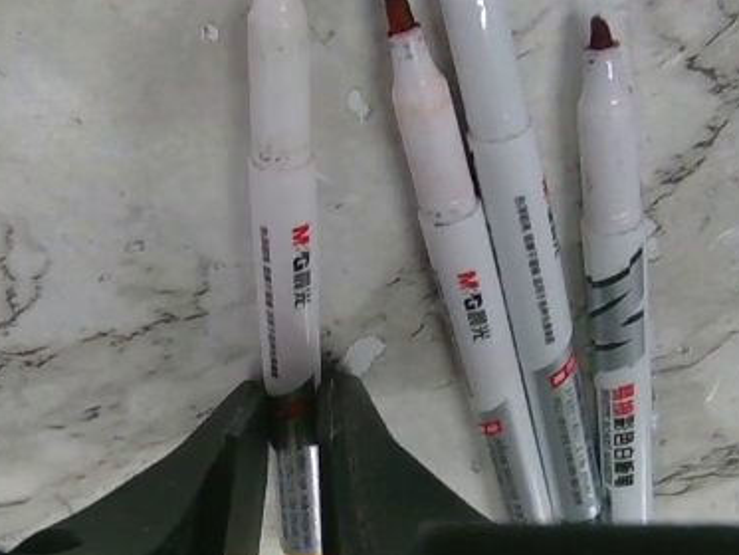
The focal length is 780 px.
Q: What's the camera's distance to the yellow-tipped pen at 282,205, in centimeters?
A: around 11.5 cm
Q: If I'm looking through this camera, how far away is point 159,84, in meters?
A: around 0.111 m
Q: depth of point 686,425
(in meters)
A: around 0.165 m
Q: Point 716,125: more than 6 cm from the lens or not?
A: yes
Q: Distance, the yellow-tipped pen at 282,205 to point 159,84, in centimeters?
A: around 2.5 cm
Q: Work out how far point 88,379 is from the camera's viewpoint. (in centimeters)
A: around 14.2 cm
